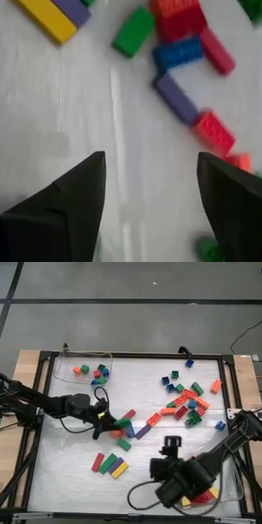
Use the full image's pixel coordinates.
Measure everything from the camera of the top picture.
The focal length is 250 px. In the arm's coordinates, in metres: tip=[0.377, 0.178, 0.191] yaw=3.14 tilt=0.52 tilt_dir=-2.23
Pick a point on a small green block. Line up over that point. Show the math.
Small green block: at (134, 31)
Spot straight below the gripper: (79, 145)
Error right in the picture: about 0.064 m
Error up in the picture: about 0.141 m
Picture right, in the arm's axes = (cos(yaw), sin(yaw)) = (cos(3.14), sin(3.14)) = (-1.000, 0.002)
Picture up, in the arm's axes = (-sin(yaw), cos(yaw)) = (-0.002, -1.000)
Move = error right * picture right + error up * picture up = 0.064 * (-1.000, 0.002) + 0.141 * (-0.002, -1.000) = (-0.064, -0.141) m
Target = tip + move = (0.377, 0.178) + (-0.064, -0.141) = (0.313, 0.037) m
Length of the move = sqrt((-0.064)^2 + (-0.141)^2) = 0.155 m
Lined up before moving (within 0.02 m)? 0.155 >= 0.02, so no
